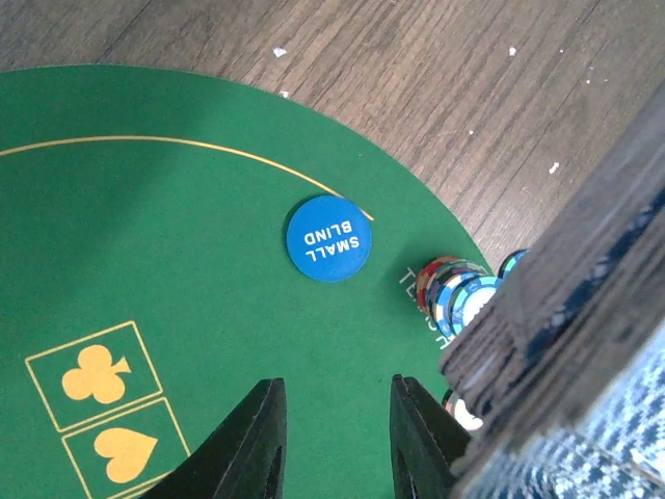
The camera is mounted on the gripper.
The width of the round blue chip @ (328, 233) is 48 mm.
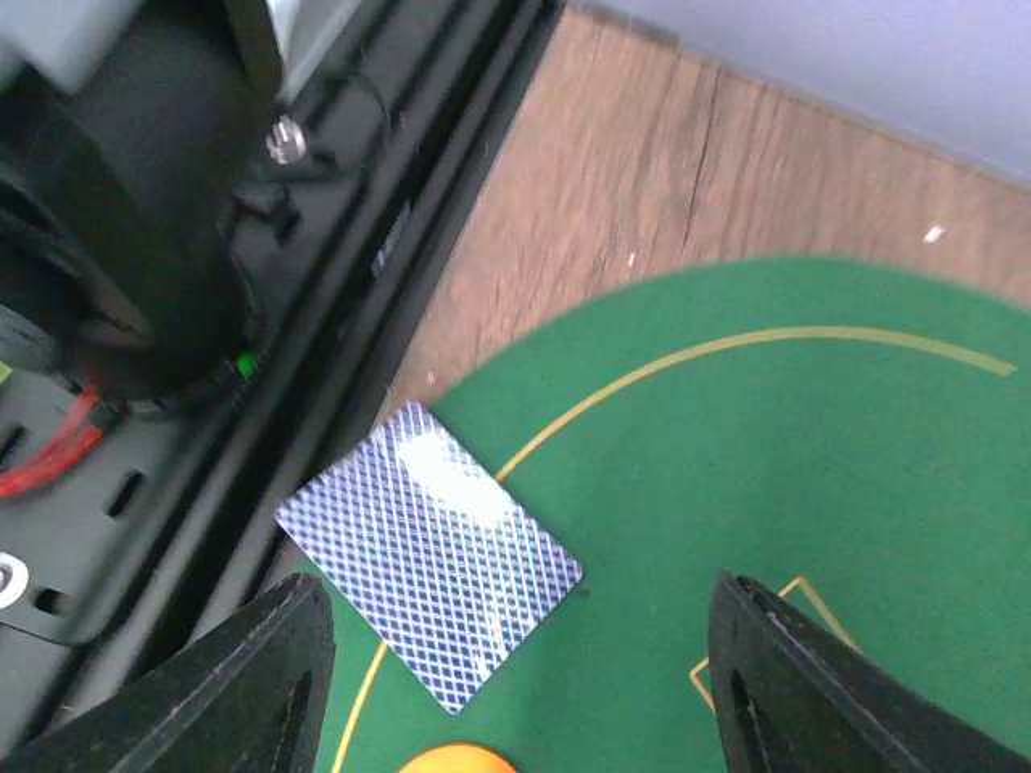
The width of the blue-checked paper card deck @ (427, 546) is 61 mm.
